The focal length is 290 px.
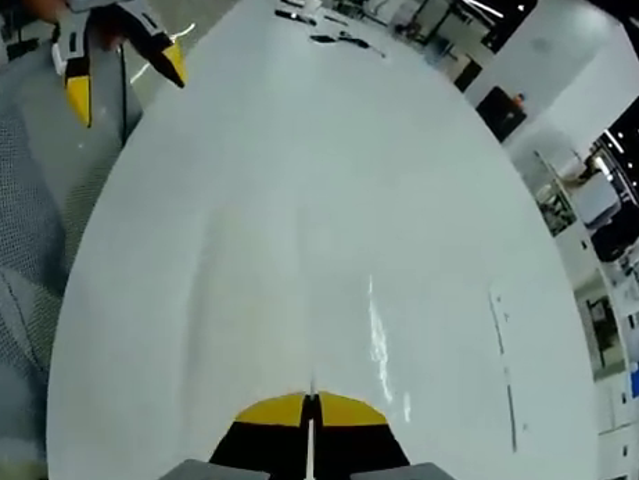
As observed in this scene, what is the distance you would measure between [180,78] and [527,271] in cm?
74.5

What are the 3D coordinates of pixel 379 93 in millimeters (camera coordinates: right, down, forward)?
(157, -383, 689)

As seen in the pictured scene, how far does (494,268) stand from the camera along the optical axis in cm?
49.1

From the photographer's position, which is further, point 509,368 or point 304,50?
point 304,50

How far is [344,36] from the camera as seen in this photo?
886mm

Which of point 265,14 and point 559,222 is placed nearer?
point 265,14

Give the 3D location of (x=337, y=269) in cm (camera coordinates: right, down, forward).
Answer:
(2.0, 3.4, 32.8)

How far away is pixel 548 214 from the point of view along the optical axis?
236.0 cm

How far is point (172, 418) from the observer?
179 mm

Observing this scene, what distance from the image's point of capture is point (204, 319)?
0.236 m

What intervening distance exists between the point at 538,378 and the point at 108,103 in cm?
82.4

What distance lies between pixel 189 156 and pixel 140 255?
146 mm

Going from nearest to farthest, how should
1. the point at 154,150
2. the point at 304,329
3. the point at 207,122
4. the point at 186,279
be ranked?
the point at 186,279 → the point at 304,329 → the point at 154,150 → the point at 207,122

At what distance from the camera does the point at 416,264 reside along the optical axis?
391mm

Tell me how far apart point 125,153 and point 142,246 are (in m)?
0.134

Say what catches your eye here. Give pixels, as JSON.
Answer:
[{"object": "clear bag", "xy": [380, 344]}]

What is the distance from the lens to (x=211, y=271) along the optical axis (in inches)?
10.37

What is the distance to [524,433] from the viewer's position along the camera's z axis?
31.4 centimetres
